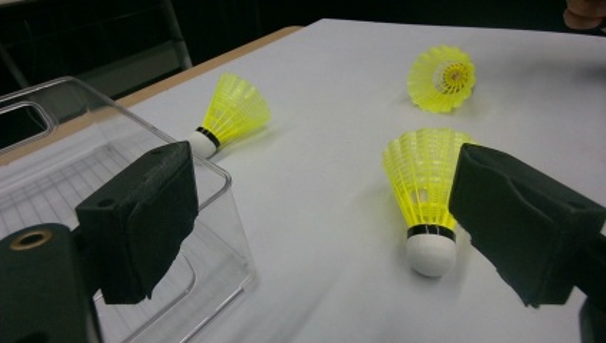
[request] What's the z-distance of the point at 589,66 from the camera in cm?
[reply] Approximately 36.6 cm.
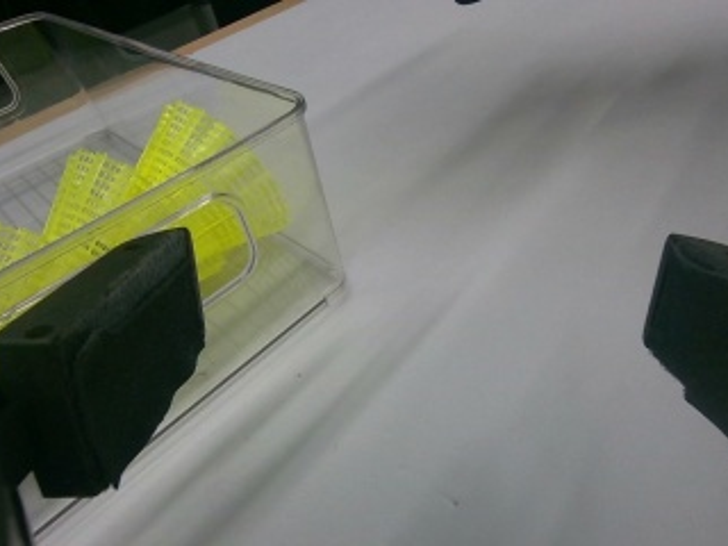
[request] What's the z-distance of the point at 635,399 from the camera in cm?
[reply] Approximately 14.6 cm.
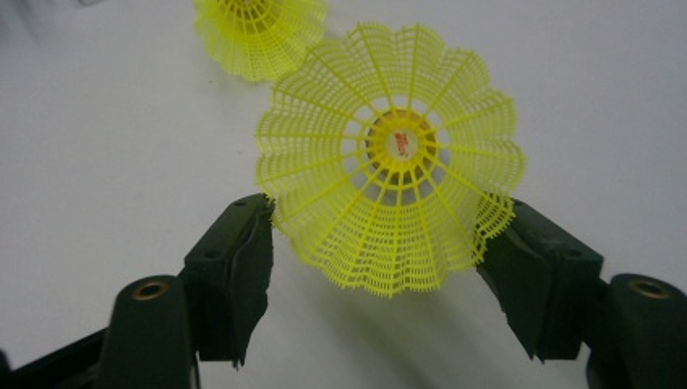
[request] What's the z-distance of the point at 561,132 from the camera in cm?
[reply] Approximately 15.7 cm.
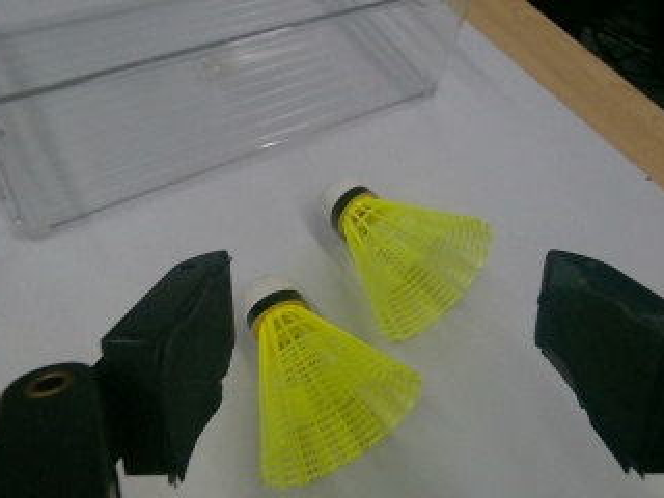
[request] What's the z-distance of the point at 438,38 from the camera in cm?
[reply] Approximately 24.6 cm.
